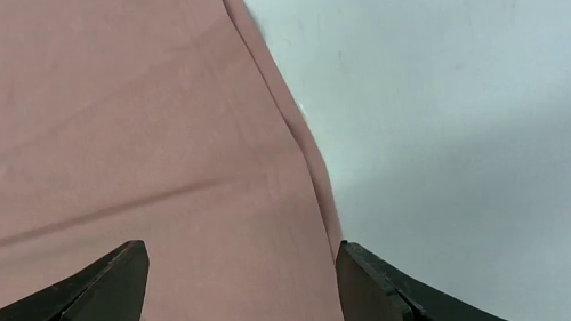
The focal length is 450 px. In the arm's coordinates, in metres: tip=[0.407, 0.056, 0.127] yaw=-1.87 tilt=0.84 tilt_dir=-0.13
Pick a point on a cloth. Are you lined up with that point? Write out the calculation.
Cloth: pixel (85, 98)
Going straight down, the gripper lands at: (281, 216)
Offset right in the image ≈ -0.129 m
Offset up in the image ≈ 0.076 m
Image right, in the arm's axes = (cos(yaw), sin(yaw)) = (cos(-1.87), sin(-1.87)) = (-0.295, -0.956)
Image up, in the arm's axes = (-sin(yaw), cos(yaw)) = (0.956, -0.295)
Move = offset right × image right + offset up × image up = -0.129 × (-0.295, -0.956) + 0.076 × (0.956, -0.295) = (0.111, 0.101) m
Goal = tip + move = (0.407, 0.056) + (0.111, 0.101) = (0.518, 0.157) m
Length of the move = √(0.111² + 0.101²) = 0.150 m
Lined up (within 0.02 m)? 0.150 ≥ 0.02, so no
